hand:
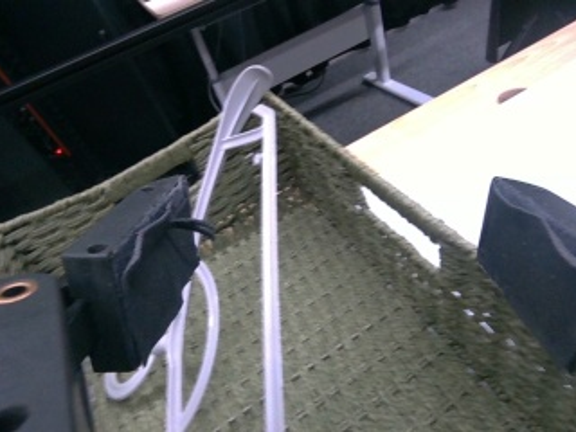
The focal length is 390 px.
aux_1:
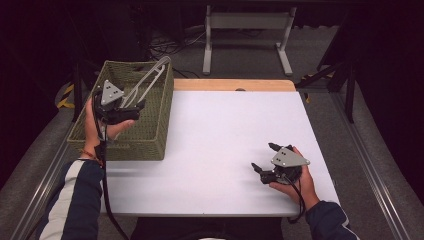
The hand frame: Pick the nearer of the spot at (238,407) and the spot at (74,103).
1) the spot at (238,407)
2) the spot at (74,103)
1) the spot at (238,407)

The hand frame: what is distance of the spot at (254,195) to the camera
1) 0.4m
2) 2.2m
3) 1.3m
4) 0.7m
1) 0.4m

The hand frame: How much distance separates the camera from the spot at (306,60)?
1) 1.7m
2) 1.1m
1) 1.7m

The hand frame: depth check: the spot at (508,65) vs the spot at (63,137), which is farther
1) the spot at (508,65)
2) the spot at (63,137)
2) the spot at (63,137)

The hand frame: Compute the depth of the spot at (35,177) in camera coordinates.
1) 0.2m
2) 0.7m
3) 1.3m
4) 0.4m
3) 1.3m

